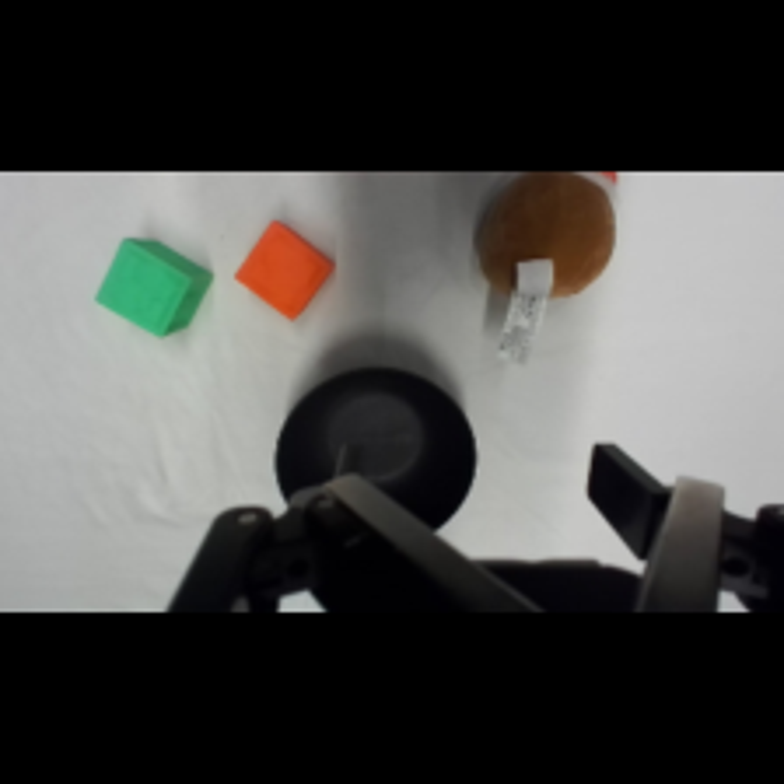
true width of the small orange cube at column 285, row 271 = 0.052 m
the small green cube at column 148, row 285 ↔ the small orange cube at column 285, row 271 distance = 0.106 m
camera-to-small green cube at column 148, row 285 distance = 0.328 m
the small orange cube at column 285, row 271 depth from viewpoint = 0.330 m
